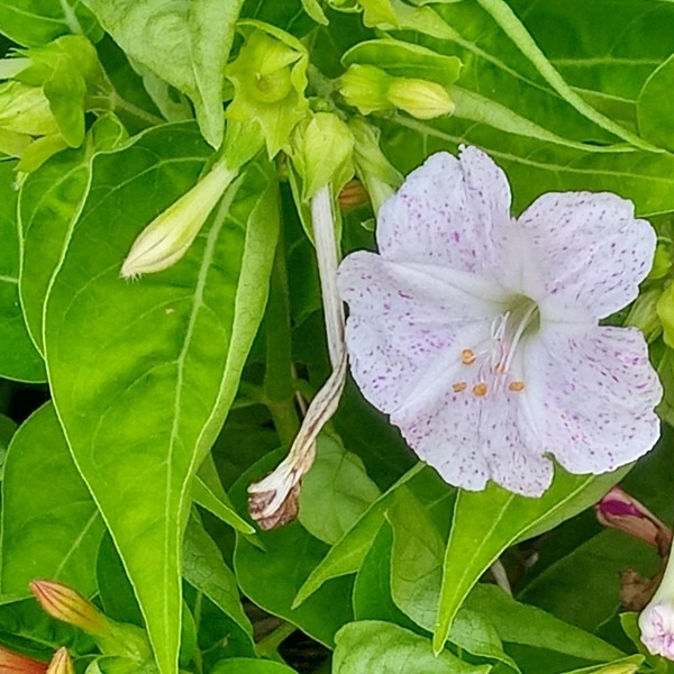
Along the camera's viewing axis, the green calyx at (x=269, y=83) is 0.207 meters out.
The green calyx at (x=269, y=83) has a width of 0.007 meters.
Physically, the green calyx at (x=269, y=83) is about 0.013 meters in length.
The green leaf at (x=575, y=167) and the green calyx at (x=269, y=83) are 0.033 meters apart.
The range from the camera to the green leaf at (x=575, y=167) is 0.217 meters.
